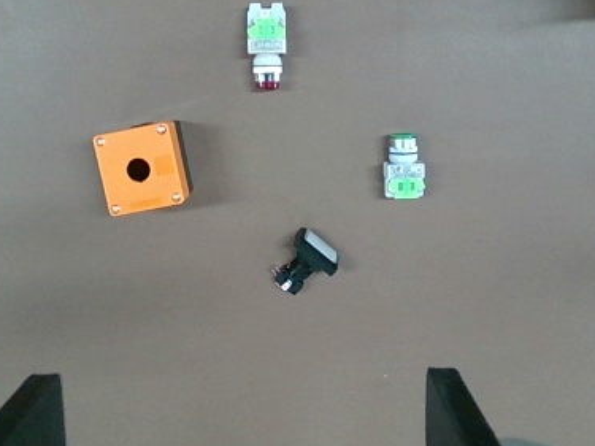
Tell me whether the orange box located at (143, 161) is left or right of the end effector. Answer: Left
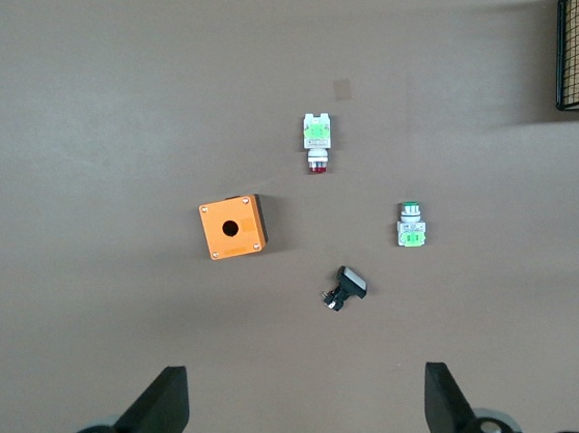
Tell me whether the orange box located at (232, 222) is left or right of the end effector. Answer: Left
